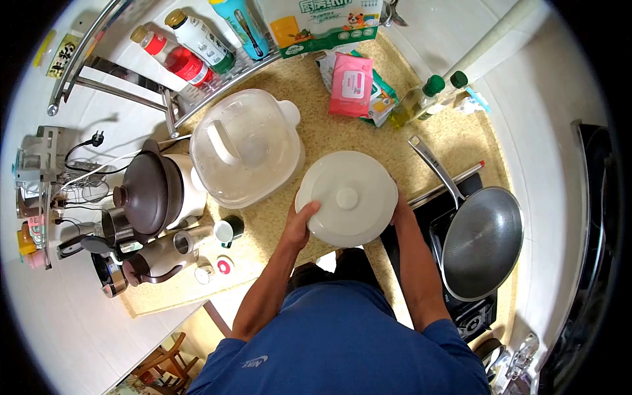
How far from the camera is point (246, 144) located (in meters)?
0.432

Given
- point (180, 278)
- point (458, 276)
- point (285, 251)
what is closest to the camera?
point (285, 251)

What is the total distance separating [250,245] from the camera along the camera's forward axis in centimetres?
63.1

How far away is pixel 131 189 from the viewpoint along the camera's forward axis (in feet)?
1.227

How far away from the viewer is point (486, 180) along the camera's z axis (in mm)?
487

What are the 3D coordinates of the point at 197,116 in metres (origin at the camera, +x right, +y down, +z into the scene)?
(-0.368, -0.288, 0.556)

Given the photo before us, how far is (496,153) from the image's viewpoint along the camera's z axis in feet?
1.508

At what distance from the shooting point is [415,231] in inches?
16.96

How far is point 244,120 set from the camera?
42.8 centimetres

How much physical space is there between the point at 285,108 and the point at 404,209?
1.192 feet

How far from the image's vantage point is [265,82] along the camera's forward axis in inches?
22.15

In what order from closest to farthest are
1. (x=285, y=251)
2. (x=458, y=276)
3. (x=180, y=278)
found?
(x=285, y=251) < (x=458, y=276) < (x=180, y=278)

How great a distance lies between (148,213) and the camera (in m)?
0.405

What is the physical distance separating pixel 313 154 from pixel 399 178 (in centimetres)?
25.7

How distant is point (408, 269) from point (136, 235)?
2.534 ft

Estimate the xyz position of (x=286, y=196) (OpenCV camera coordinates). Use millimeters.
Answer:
(-66, -23, 587)

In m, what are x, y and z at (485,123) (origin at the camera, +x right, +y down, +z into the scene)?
(0.606, -0.275, 0.453)

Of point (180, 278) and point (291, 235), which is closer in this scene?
point (291, 235)

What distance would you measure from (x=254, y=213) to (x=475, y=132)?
2.621ft

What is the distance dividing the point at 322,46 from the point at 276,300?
517 millimetres

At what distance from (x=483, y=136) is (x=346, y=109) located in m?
0.516

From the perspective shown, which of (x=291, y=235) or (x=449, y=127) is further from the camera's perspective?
(x=449, y=127)
